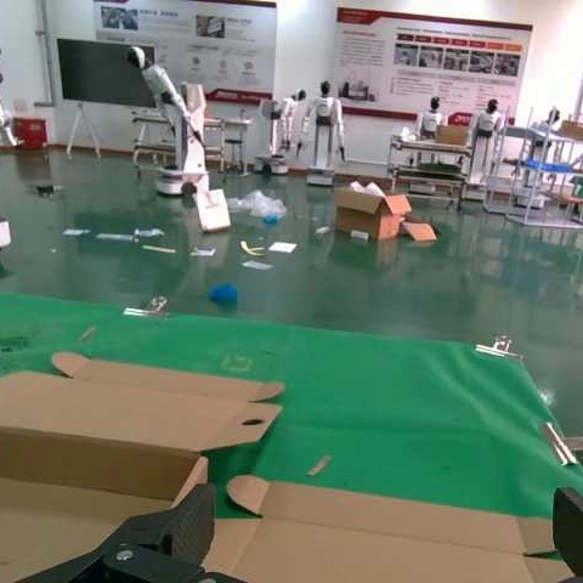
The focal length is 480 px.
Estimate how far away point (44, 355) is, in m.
0.64
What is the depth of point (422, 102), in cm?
608.3
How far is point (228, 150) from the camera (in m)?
6.36
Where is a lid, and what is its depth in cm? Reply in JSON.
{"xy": [74, 364], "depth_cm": 61.8}
